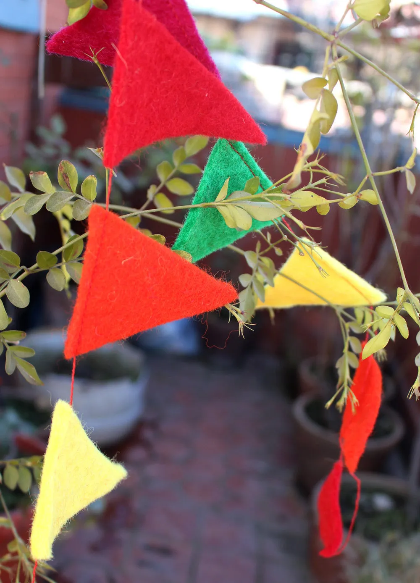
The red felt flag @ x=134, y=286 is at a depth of 0.485 meters.
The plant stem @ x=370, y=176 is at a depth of 0.519 meters.
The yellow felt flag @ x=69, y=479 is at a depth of 0.487 meters.
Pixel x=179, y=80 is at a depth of 0.480 meters.
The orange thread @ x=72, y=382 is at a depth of 0.452 meters.
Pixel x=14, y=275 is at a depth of 0.602 meters.
